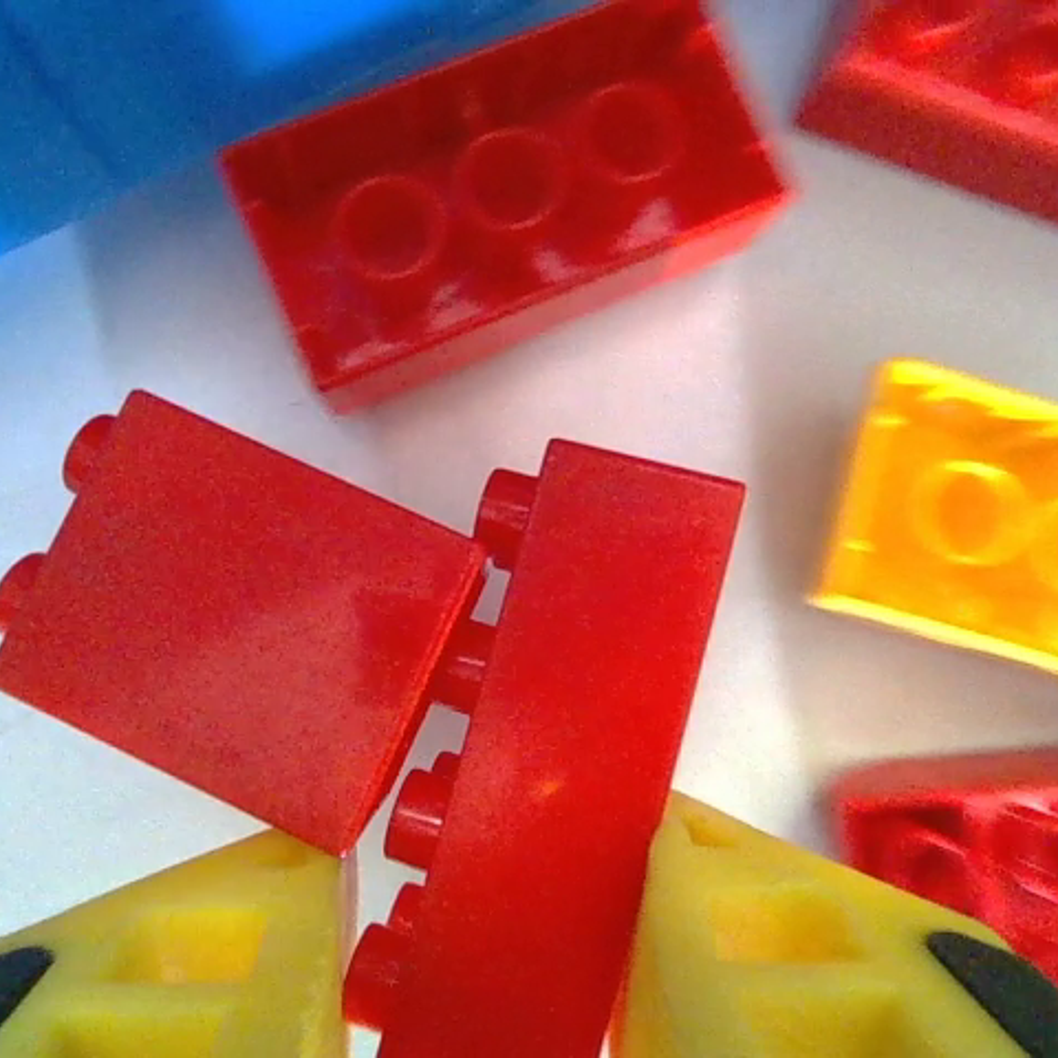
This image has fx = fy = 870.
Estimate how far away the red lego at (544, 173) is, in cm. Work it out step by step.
Real span ≈ 6.1 cm
Endpoints: (274, 286), (738, 93)
Apparent span = √((738 - 274)² + (286 - 93)²) = 503 px
Depth = focal length · real span / apparent span = 870 · 6.1 / 503 = 10.6 cm
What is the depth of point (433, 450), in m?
0.123
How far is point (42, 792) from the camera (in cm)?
11.9
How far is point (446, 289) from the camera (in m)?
0.104
